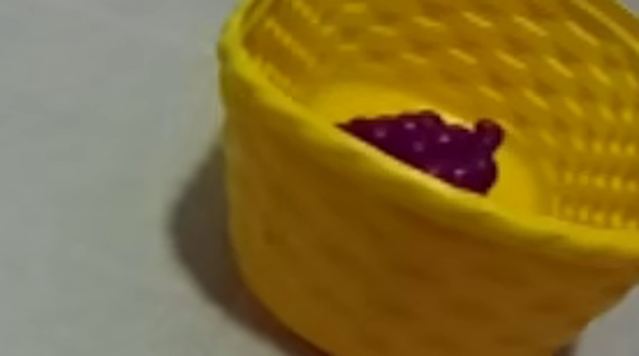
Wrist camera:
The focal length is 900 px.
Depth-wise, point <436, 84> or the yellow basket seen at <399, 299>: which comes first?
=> the yellow basket seen at <399, 299>
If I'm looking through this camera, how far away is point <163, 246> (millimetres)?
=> approximately 361 mm
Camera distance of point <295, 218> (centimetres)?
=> approximately 29.5 cm
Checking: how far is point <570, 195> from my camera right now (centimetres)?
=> approximately 42.8 cm
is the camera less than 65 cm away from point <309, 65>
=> yes
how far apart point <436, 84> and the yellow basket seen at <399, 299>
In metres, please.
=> approximately 0.205 m
